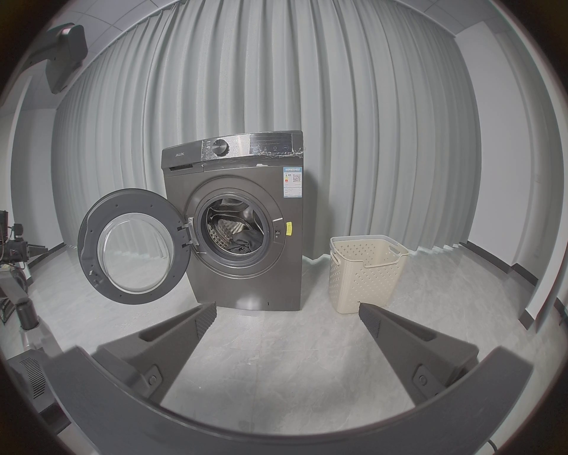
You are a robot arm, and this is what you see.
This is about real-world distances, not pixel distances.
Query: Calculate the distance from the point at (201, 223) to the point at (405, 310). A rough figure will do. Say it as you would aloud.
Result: one thousand one hundred sixty-three millimetres
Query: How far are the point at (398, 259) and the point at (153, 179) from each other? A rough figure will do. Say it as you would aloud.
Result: one thousand seven hundred seventy-six millimetres
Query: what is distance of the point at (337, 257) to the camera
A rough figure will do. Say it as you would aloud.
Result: six hundred ninety-three millimetres
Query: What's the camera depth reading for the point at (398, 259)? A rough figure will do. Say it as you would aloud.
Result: six hundred nineteen millimetres
